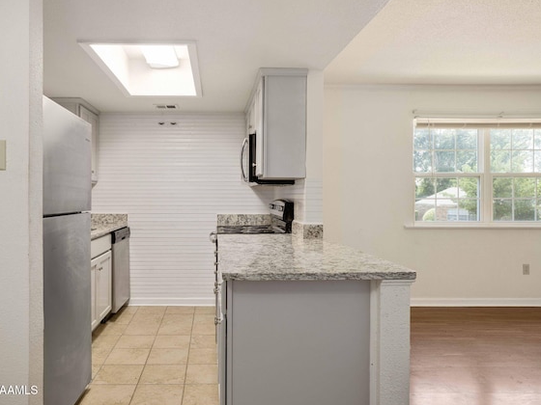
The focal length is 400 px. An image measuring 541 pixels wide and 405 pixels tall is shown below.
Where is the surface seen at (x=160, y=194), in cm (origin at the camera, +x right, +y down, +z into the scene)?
(-123, -9, 449)

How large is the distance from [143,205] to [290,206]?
190 centimetres

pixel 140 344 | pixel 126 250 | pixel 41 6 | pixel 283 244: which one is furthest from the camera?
pixel 126 250

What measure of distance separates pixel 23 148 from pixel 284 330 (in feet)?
4.24

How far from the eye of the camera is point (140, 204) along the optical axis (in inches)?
176

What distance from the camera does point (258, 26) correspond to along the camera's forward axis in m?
2.22

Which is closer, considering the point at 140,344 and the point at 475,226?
the point at 140,344

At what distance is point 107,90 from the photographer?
11.5ft

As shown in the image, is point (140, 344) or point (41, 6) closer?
point (41, 6)

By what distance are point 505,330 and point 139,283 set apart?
369 cm

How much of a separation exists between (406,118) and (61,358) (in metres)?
3.85

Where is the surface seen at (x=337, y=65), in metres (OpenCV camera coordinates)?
(0.62, -1.27, 3.73)

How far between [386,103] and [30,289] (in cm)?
384

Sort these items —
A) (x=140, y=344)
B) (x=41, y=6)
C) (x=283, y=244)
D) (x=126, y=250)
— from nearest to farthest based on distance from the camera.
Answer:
1. (x=41, y=6)
2. (x=283, y=244)
3. (x=140, y=344)
4. (x=126, y=250)

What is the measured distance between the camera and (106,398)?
2.39 meters

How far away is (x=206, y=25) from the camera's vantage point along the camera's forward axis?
2.19 meters

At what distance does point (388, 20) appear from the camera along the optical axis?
2.80 m

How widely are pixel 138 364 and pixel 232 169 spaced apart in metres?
2.32

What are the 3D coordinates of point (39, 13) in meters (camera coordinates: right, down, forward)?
(-0.93, -0.76, 1.60)

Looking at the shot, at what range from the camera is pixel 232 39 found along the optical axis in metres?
2.38

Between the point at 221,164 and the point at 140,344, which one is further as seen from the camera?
the point at 221,164

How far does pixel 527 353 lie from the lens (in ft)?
10.4

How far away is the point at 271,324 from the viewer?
178cm
